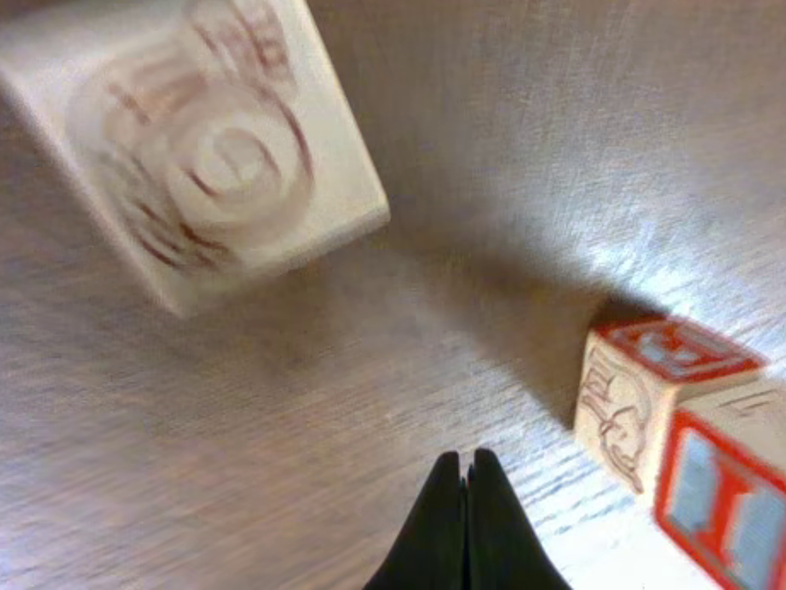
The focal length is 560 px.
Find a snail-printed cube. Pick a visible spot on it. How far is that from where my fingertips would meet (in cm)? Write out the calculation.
Where the fingertips would meet: pixel (465, 480), depth: about 9.5 cm
Snail-printed cube: pixel (166, 77), depth: about 5.6 cm
Forward = object depth - fingertip depth = 5.6 - 9.5 = -3.9 cm
Right of the fingertips: about -3.0 cm
Down from the fingertips: about -5.5 cm
Straight-line distance = sqrt(forward^2 + right^2 + down^2) = sqrt((-3.9)^2 + (-3.0)^2 + (-5.5)^2) = 7.4 cm
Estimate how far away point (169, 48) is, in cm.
5.6
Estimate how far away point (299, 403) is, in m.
0.109
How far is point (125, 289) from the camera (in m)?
0.089
